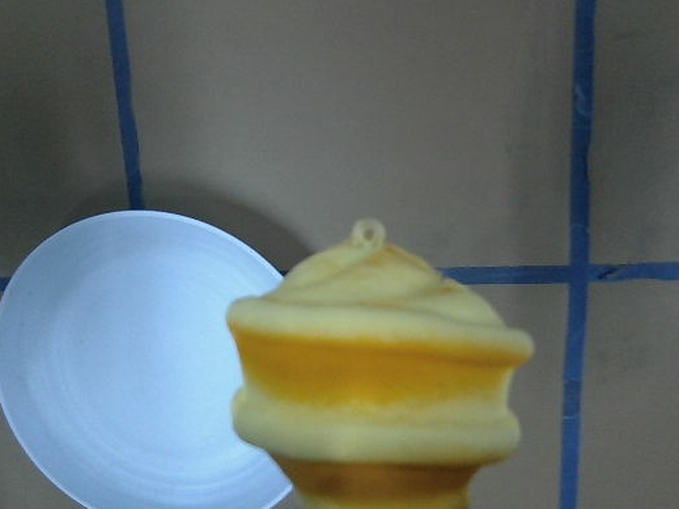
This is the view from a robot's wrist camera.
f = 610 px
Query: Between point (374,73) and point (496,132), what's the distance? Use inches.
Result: 2.8
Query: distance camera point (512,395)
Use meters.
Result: 0.353
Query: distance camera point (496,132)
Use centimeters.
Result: 32.3
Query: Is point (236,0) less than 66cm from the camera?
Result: Yes.
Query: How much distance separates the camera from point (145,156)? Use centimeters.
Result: 34.4
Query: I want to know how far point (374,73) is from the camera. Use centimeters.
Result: 32.2
